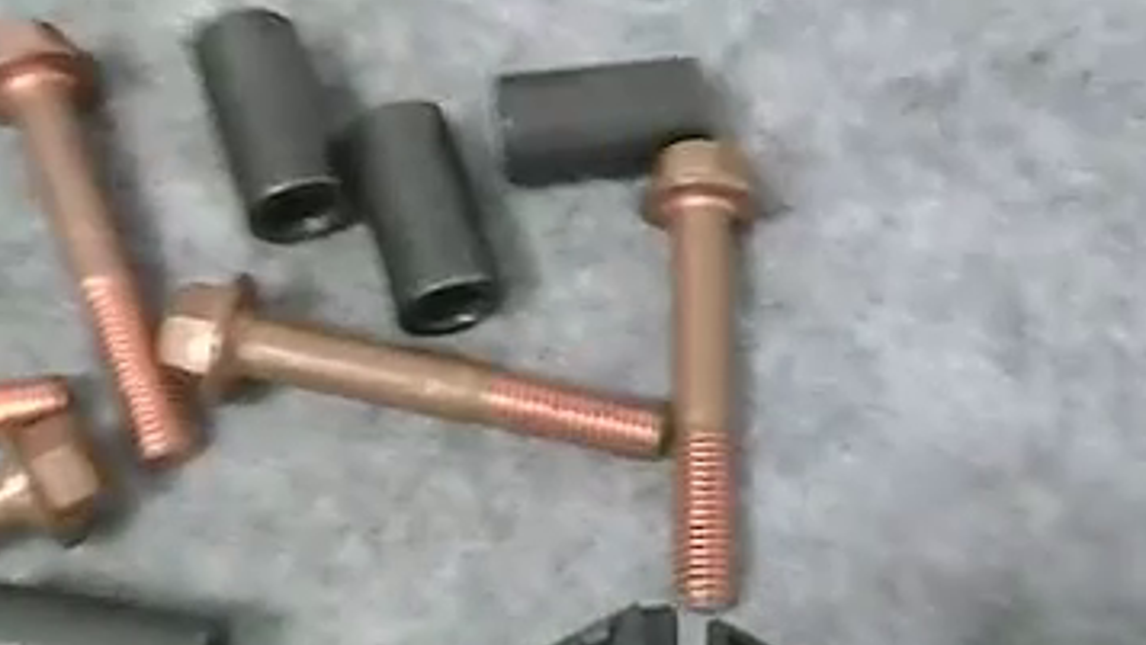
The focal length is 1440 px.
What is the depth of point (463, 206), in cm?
23.1
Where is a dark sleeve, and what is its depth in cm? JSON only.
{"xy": [598, 123], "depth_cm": 23.4}
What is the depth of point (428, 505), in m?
0.22
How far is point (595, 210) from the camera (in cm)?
24.5
